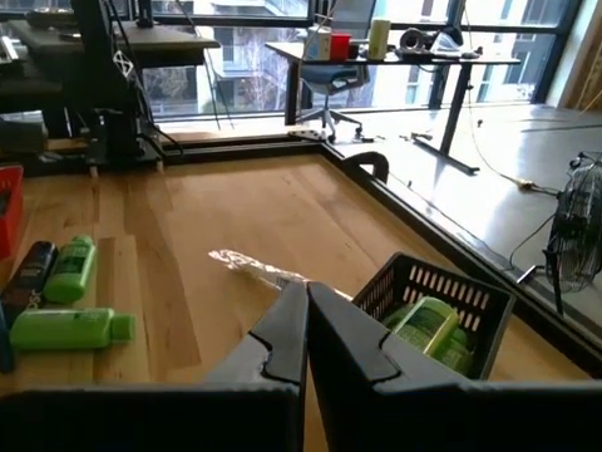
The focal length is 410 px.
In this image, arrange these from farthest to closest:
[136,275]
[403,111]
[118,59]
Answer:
[403,111] → [118,59] → [136,275]

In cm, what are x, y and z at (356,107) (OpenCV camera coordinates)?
(53.5, -115.4, 399.5)

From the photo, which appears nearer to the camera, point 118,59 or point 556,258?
point 118,59

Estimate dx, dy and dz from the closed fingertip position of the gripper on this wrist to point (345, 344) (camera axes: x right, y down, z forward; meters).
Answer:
(0.005, 0.002, -0.039)

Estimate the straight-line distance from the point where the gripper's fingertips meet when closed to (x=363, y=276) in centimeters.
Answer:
36.7

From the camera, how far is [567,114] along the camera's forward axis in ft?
15.871

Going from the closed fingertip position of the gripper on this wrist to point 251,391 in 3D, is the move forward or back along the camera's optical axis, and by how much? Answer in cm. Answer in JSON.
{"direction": "back", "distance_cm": 7.5}

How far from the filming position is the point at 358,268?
482mm

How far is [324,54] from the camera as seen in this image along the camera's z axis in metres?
2.366

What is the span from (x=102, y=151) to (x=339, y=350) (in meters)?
0.702

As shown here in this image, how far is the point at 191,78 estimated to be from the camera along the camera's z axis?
132.81 inches

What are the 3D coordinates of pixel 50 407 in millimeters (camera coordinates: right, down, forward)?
(-21, 15, 32)

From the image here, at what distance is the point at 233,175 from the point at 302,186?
120mm

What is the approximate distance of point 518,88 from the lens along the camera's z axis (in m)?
4.798

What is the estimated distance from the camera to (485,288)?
1.248 ft

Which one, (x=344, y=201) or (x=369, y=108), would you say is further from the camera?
(x=369, y=108)

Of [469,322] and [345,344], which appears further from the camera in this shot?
[469,322]

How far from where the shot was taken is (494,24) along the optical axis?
4.298m

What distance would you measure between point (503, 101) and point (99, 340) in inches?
212.48

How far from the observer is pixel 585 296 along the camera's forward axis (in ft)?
6.220

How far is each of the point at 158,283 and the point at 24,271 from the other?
0.132 m

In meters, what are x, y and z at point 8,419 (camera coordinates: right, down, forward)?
(-0.025, 0.016, 0.032)

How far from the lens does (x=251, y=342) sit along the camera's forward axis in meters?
0.070

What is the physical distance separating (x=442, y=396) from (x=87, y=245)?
46.5 cm

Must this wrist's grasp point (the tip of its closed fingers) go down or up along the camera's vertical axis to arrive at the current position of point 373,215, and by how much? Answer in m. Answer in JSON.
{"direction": "up", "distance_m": 0.034}

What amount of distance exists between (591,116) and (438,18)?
2.362m

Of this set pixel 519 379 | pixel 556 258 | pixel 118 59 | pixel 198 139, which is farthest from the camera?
pixel 556 258
